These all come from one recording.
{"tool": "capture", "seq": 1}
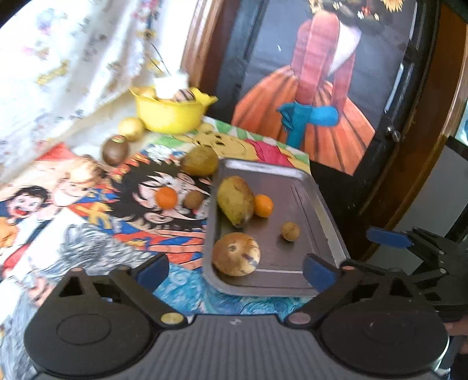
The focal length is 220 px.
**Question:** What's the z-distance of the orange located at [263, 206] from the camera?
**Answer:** About 31.7 cm.

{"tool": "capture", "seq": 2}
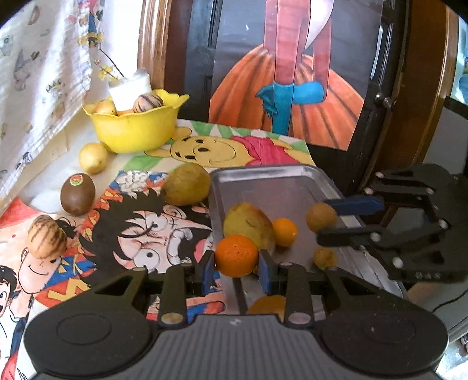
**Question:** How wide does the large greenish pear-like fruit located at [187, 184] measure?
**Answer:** About 6.2 cm.

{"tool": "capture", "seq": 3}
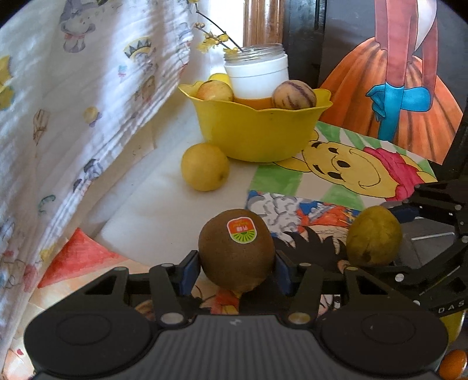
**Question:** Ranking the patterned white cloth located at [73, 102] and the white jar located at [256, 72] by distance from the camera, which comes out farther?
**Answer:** The white jar.

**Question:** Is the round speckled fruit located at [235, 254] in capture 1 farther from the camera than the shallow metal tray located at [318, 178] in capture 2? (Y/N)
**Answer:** N.

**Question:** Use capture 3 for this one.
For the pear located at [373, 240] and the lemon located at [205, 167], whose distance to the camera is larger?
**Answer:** The lemon.

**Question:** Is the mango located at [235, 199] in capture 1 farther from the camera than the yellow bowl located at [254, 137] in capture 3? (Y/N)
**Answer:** Y.

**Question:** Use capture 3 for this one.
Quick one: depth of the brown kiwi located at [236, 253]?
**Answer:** About 13.2 cm.

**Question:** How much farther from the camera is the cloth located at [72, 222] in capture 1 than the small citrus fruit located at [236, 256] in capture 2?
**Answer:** 6.6 cm.

